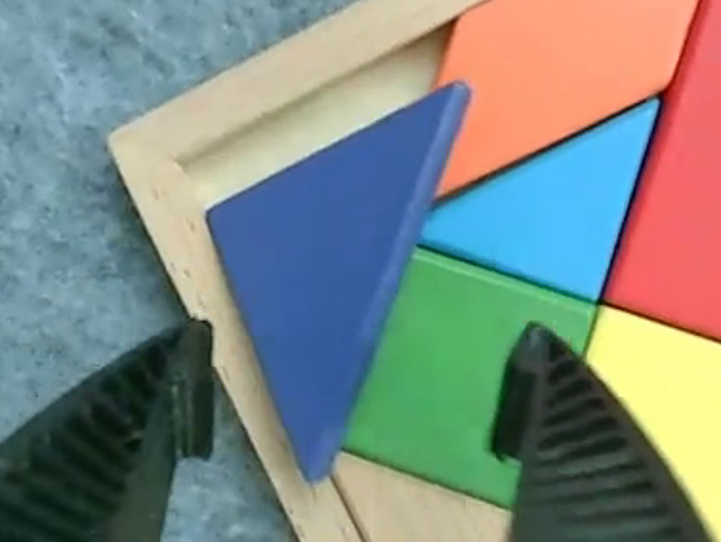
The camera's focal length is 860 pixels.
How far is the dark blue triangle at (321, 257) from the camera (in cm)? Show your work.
Physical size ≈ 3.3 cm
Edges: (208, 214), (397, 286)
Apparent size = sqrt((397 - 208)^2 + (286 - 214)^2) = 202 px
Distance = focal length * physical size / apparent size = 860 * 3.3 / 202 = 14.0 cm
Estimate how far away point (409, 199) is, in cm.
13.4
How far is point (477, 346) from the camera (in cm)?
13.7
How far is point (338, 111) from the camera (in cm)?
14.7
